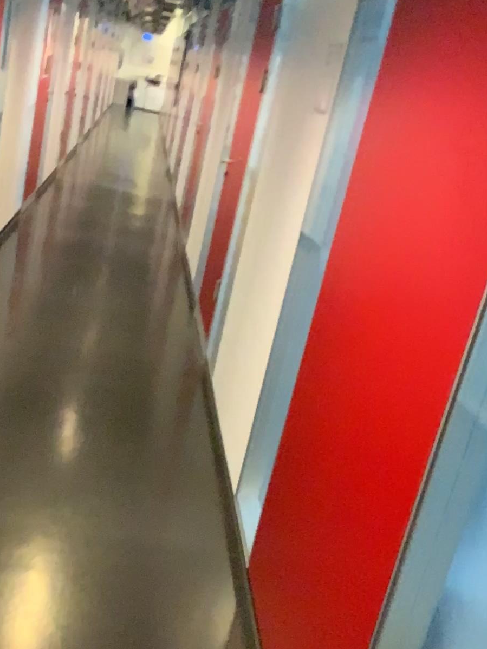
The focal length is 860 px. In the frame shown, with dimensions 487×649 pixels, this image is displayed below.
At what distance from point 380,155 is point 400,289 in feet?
1.56

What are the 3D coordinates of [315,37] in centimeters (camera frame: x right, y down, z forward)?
(25, -99, 303)

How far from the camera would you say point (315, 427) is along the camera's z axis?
2235 mm

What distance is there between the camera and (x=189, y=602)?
2.64 metres

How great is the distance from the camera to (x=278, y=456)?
2.51 meters

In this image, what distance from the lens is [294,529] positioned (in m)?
2.19

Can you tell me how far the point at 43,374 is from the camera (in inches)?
165

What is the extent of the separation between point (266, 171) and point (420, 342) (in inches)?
79.9

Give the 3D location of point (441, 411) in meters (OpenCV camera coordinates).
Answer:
(0.33, 0.15, 1.47)

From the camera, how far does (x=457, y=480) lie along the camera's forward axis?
59.2 inches

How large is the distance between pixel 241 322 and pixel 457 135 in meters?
1.83

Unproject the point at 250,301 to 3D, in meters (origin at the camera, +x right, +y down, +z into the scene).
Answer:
(0.03, -0.09, 3.40)

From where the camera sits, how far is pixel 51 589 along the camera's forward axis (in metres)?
2.54

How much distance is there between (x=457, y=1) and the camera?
1755mm

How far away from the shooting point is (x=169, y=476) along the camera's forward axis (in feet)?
11.4
